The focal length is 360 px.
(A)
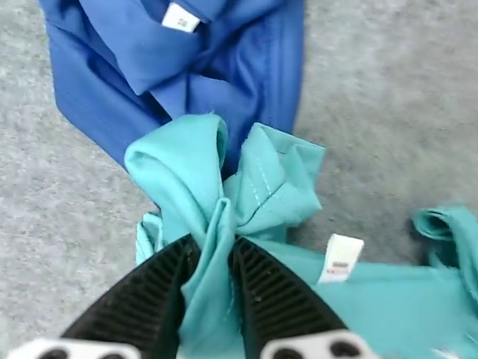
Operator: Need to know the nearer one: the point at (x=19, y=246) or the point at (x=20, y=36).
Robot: the point at (x=20, y=36)
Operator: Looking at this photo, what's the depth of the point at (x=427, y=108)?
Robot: roughly 215 mm
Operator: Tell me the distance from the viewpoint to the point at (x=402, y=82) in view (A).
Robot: roughly 209 mm
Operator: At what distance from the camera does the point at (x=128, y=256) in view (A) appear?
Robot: roughly 228 mm
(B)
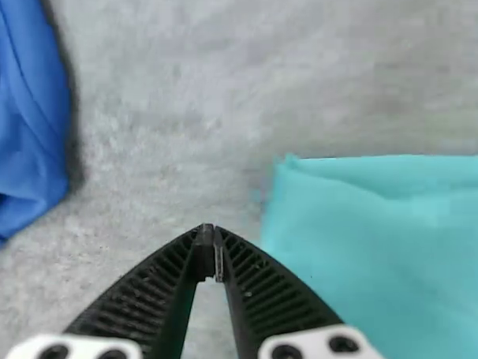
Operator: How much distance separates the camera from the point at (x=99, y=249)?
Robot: roughly 162 mm
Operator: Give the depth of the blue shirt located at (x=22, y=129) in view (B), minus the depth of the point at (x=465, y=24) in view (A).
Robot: -71 mm
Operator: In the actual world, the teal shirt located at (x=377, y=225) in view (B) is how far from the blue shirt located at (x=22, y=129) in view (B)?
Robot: roughly 152 mm
